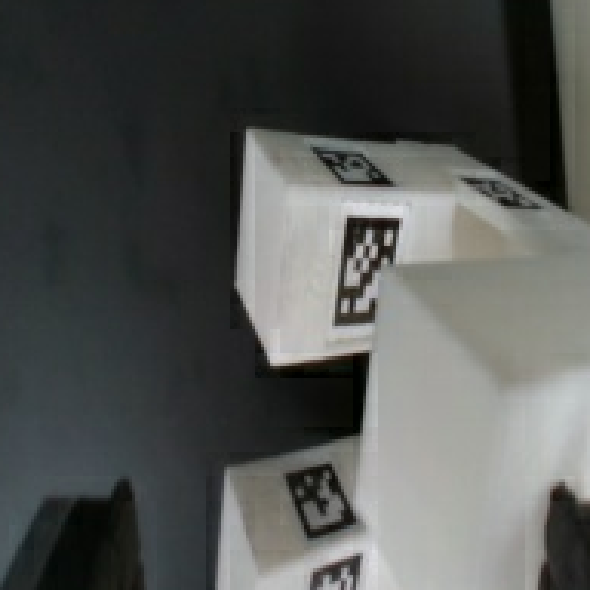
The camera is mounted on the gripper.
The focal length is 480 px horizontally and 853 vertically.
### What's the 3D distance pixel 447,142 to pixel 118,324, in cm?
13.7 cm

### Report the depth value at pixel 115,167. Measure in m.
0.185 m

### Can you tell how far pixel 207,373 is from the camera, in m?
0.203 m

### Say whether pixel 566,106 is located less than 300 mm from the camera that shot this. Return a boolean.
true

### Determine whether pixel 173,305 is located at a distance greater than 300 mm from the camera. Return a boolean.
false

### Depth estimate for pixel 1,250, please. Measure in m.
0.188 m

